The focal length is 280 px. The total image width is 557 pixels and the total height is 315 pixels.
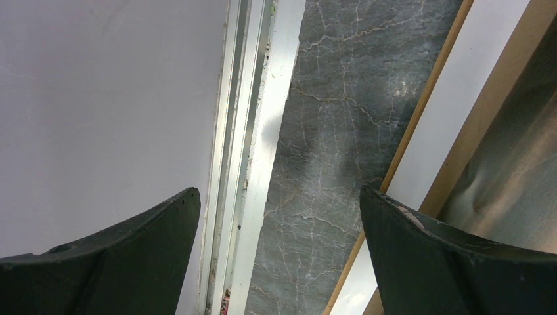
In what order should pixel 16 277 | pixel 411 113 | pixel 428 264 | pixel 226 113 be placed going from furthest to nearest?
1. pixel 226 113
2. pixel 411 113
3. pixel 428 264
4. pixel 16 277

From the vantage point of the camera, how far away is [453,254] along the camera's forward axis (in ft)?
0.226

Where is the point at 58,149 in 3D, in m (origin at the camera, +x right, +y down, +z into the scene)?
(-0.116, -0.005, 0.145)

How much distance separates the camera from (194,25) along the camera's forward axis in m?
0.195

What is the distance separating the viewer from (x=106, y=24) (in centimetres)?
14.5

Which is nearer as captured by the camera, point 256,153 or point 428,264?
point 428,264

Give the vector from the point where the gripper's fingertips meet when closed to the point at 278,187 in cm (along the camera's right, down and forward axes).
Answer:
(-0.1, -0.1, 2.8)

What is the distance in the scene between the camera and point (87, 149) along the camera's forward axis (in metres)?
0.158

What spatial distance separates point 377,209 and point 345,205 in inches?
1.41

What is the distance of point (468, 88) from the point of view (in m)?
0.115

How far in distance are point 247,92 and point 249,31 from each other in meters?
0.039

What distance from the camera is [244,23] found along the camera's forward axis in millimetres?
198

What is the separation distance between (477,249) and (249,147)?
0.503 ft

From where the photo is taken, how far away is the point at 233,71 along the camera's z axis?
22.0 centimetres

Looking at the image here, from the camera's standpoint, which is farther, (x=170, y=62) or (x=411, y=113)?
(x=170, y=62)

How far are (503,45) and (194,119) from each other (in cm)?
19.7

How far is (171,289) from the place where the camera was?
0.358 ft

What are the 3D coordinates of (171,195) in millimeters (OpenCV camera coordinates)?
(-93, 31, 234)

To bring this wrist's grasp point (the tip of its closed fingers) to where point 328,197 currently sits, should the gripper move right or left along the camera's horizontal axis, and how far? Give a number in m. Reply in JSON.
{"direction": "right", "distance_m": 0.028}

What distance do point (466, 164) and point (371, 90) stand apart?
2.08 inches

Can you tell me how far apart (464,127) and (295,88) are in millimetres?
82

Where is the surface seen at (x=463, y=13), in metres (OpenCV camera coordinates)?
(0.071, -0.057, 0.111)

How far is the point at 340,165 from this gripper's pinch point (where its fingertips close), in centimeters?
3.7

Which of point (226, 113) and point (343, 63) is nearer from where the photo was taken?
point (343, 63)

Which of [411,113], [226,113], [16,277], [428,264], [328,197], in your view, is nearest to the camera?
[16,277]

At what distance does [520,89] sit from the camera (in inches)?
4.21

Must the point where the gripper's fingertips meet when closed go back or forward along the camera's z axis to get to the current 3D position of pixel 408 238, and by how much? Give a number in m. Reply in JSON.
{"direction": "back", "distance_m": 0.057}
